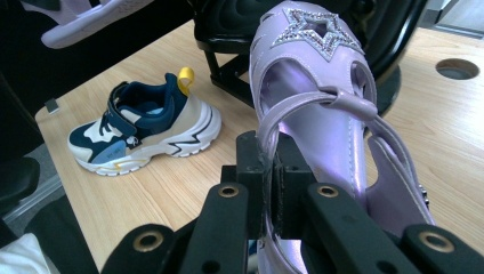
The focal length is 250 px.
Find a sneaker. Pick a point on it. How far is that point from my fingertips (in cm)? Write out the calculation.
Where the fingertips would meet: at (261, 151), depth ≈ 11.2 cm
Sneaker: at (156, 121), depth ≈ 30.0 cm
Forward = object depth - fingertip depth = 30.0 - 11.2 = 18.8 cm
Right of the fingertips ≈ -11.1 cm
Down from the fingertips ≈ -2.5 cm
Straight-line distance = √(forward² + right² + down²) = √(18.8² + (-11.1)² + (-2.5)²) = 22.0 cm
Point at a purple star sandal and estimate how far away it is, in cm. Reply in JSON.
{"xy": [316, 97], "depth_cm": 9.0}
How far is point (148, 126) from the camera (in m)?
0.302
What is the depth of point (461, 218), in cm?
23.5
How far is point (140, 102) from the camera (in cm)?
34.5
